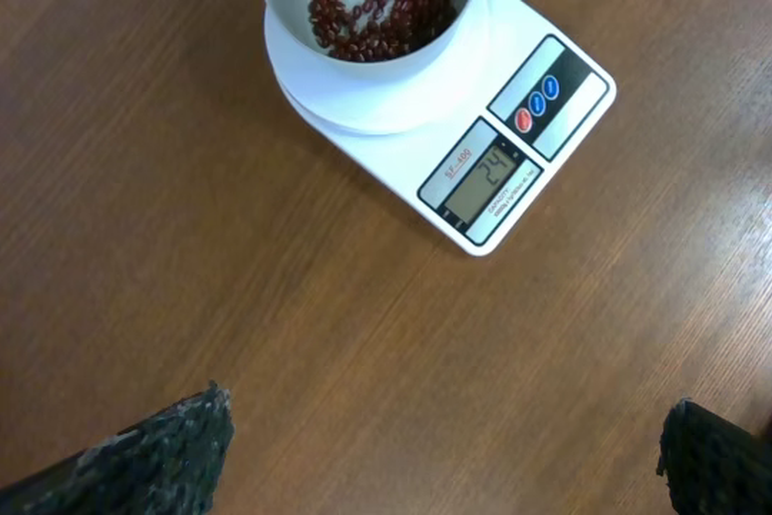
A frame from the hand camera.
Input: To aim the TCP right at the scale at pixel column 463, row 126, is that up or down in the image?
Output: up
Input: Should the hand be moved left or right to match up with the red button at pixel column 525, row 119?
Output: right
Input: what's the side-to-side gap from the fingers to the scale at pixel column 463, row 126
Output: right 0.6 centimetres
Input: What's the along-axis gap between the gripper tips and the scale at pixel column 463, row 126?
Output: 24.0 centimetres
